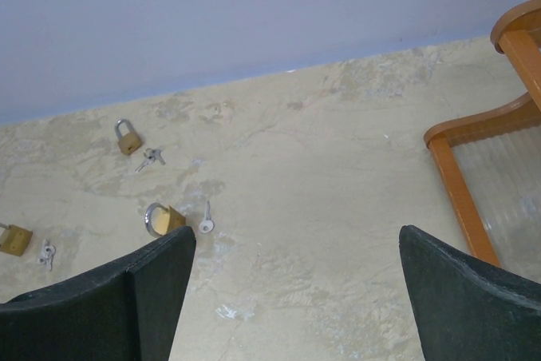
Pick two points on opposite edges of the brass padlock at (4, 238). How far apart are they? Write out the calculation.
Actual span ≈ 3.4 cm
Edges: (1, 250), (8, 225)
Span in the image = sqrt((8 - 1)^2 + (250 - 225)^2) = 26 px
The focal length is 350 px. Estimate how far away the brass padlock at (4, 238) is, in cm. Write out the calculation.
Depth = focal length * actual span / span in the image = 350 * 3.4 / 26 = 45.8 cm
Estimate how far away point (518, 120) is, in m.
0.393
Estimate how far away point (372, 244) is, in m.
0.385
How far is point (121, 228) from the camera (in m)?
0.464
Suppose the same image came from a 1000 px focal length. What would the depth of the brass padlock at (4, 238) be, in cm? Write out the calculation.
Depth = focal length * actual span / span in the image = 1000 * 3.4 / 26 = 130.8 cm
